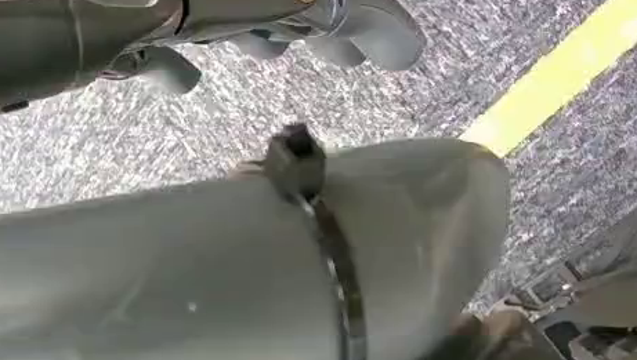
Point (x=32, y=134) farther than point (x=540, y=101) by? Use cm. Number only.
34.0
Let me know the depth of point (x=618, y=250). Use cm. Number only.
53.1
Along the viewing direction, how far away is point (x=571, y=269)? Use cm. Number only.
54.8
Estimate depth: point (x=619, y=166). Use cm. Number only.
52.9
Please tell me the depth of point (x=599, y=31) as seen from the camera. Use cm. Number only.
52.8
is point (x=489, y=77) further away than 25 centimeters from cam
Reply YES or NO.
YES.
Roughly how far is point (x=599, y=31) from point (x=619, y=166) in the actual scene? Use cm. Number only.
11.7
